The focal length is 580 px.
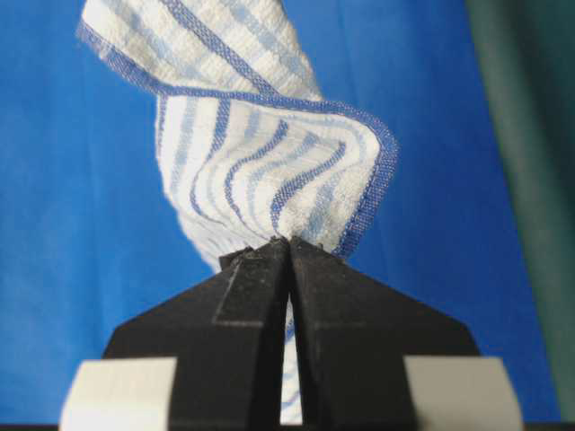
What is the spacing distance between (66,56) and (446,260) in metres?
0.410

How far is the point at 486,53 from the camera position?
0.610 metres

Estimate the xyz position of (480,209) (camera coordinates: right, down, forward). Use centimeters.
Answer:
(19.8, -1.4, 59.0)

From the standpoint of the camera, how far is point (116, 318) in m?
0.499

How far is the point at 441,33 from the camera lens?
2.048 feet

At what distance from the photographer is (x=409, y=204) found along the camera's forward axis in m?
0.577

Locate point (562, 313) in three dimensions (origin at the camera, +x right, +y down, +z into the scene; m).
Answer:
(0.258, 0.083, 0.540)

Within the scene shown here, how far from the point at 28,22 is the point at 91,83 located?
0.083 metres

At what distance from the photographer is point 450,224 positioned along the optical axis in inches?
22.85

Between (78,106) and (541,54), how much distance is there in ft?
1.434

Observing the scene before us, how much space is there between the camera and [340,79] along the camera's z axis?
0.590 meters

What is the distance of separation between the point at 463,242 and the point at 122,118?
348 mm

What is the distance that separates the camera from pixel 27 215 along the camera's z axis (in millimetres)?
504

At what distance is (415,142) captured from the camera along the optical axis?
0.593 metres

